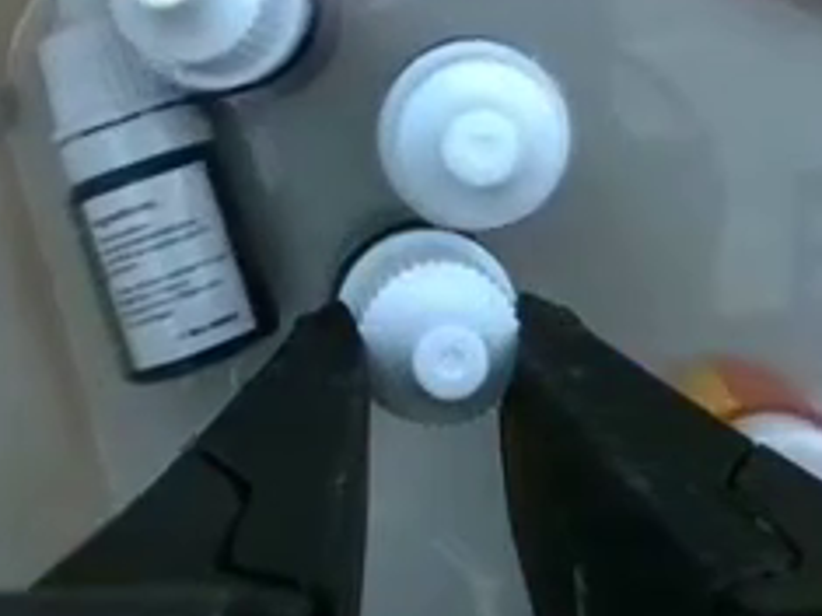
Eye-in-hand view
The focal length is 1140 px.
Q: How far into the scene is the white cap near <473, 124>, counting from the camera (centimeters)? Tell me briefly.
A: The white cap near <473, 124> appears at a camera distance of 9.7 cm.
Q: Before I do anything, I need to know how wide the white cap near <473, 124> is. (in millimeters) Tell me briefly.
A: Measured across, the white cap near <473, 124> comes to 17 mm.
